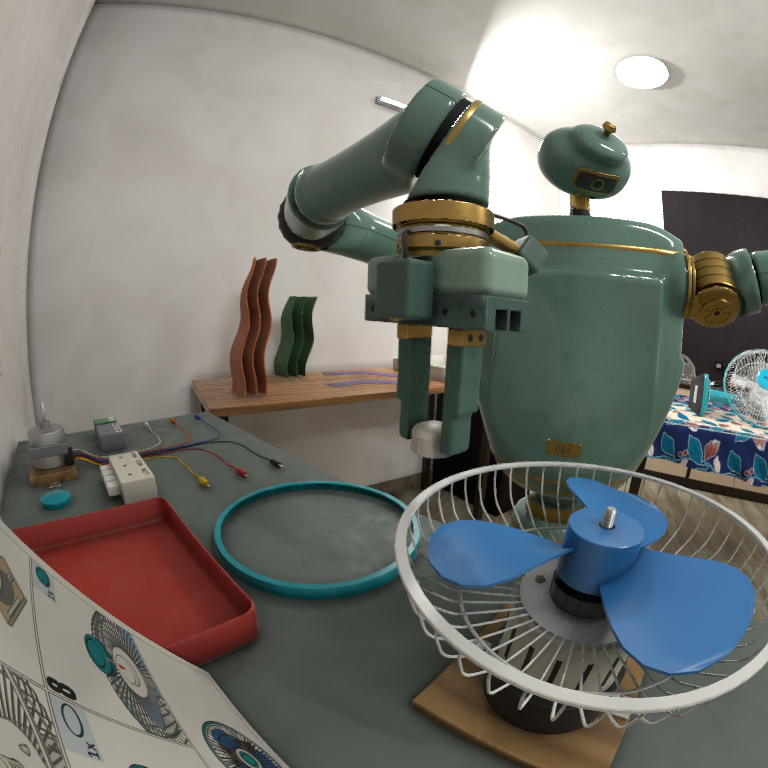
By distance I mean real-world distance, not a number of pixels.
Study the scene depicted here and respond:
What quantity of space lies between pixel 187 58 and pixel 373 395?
1862 millimetres

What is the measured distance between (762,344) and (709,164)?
148.2cm

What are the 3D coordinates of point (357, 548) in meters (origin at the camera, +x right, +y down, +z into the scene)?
(-0.034, 0.208, 0.457)

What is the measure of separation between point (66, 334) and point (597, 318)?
1.803 metres

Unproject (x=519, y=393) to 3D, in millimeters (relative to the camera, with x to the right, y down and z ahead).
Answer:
(222, 16, 606)

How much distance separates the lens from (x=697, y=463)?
3.632 feet

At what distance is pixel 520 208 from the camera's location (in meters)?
2.611

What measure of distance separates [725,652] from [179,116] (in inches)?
83.04

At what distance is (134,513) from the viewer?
0.431 metres

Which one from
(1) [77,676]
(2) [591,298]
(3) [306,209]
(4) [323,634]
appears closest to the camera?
(1) [77,676]

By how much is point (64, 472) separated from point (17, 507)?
0.126 m

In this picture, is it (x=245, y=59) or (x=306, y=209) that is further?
(x=245, y=59)

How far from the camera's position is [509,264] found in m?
0.207

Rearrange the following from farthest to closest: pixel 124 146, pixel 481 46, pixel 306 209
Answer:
pixel 481 46 → pixel 124 146 → pixel 306 209

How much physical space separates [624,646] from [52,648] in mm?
260

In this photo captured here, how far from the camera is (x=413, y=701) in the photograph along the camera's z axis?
22.2cm

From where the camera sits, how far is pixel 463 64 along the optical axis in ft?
5.866

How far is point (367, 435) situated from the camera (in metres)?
2.167

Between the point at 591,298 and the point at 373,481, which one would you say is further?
the point at 373,481

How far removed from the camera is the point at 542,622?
19.1cm

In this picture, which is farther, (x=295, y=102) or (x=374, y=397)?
(x=295, y=102)

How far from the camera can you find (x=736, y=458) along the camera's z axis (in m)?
1.010

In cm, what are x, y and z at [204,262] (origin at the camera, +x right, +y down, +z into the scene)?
(-79.5, -53.8, 152.2)
